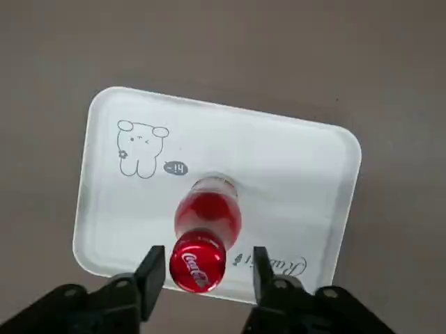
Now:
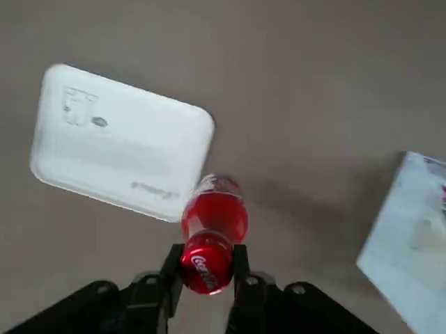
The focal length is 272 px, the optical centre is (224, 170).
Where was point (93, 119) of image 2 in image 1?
[165, 165]
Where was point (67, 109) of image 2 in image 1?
[123, 155]
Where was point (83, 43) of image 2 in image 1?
[143, 51]
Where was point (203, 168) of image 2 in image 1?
[343, 219]
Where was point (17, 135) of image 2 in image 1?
[47, 204]
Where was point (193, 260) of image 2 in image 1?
moved
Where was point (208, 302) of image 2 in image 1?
out of view
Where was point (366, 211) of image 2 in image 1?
out of view
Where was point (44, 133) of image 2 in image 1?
[89, 196]
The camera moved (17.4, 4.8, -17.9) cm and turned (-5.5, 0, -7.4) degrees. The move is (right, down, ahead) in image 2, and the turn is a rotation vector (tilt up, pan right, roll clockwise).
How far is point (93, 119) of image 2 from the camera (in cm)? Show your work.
Same point in image 1: (165, 165)
Lens distortion: small
With the camera's turn undone = (165, 165) rotated by (5.5, 0, 7.4) degrees = (167, 131)
Shift in x = 167 − 93 = 74 px
Pixels from centre = 167 − 224 = -57 px
Depth = (focal length × move right − pixels from centre × move ahead) ÷ shift = (272 × 17.4 − (-57) × (-17.9)) ÷ 74 = (4732.8 − 1020.3) ÷ 74 = 3712.5 ÷ 74 = 50.2 cm
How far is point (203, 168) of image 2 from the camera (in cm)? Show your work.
Same point in image 1: (343, 219)
Lens distortion: small
With the camera's turn undone = (343, 219) rotated by (5.5, 0, 7.4) degrees = (336, 207)
Shift in x = 336 − 203 = 133 px
Pixels from centre = 336 − 224 = 112 px
Depth = (focal length × move right − pixels from centre × move ahead) ÷ shift = (272 × 17.4 − 112 × (-17.9)) ÷ 133 = (4732.8 − (-2004.8)) ÷ 133 = 6737.6 ÷ 133 = 50.7 cm
